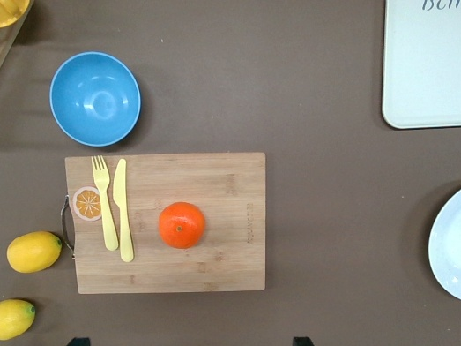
Which do you think is wider in real life, the orange located at (86,207) or the fruit located at (33,251)?
The fruit
To bring the orange located at (86,207) to the lemon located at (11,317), is the motion to the right or to the left in the image?
Left
Look at the orange located at (86,207): is the wooden cutting board located at (224,184) to its left or its right in the photo?
Right
With respect to the picture, does the wooden cutting board located at (224,184) head down or up to reach the fruit located at (33,251)?
Down
Toward the lemon, does the wooden cutting board located at (224,184) need to move up or down in the image?
Down
Taking the fruit located at (33,251) as reference, does the wooden cutting board located at (224,184) lie to the right or left of it in the picture?
Right
For moving the orange located at (86,207) to the lemon, state the direction in the image: up or down.
Down
